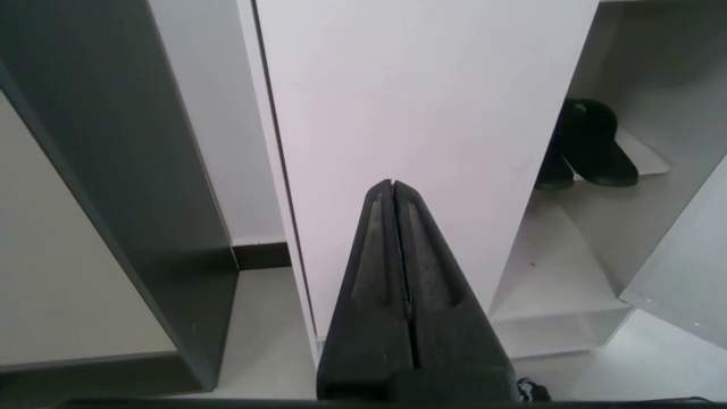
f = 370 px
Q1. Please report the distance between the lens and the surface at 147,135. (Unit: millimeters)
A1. About 473 mm

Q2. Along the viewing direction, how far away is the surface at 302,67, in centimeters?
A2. About 28.2 cm

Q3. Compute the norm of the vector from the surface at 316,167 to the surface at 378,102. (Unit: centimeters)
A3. About 8.2 cm

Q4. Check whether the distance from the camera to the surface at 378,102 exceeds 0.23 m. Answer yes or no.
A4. Yes

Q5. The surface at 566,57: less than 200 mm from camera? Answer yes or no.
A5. No

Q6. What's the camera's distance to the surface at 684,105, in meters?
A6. About 0.469 m

